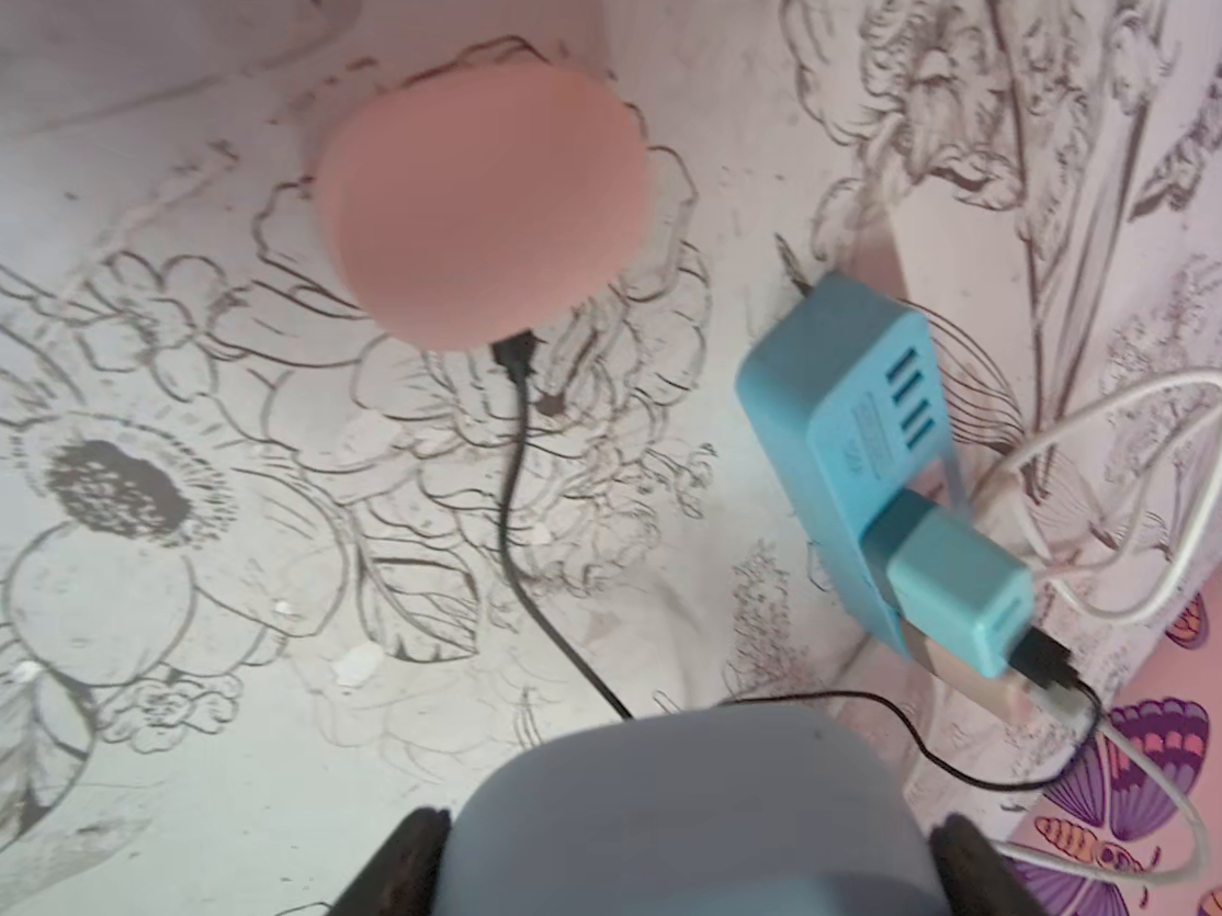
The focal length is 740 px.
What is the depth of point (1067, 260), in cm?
30.8
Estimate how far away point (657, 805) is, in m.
0.07
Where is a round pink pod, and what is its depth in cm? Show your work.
Position in the image: (481, 179)
Edge pixels: (333, 256), (643, 143)
Span in the image = sqrt((643 - 333)**2 + (256 - 143)**2) = 330 px
Real span ~ 5.7 cm
Distance from the camera = focal length * real span / span in the image = 740 * 5.7 / 330 = 12.8 cm
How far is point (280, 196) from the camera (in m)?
0.13
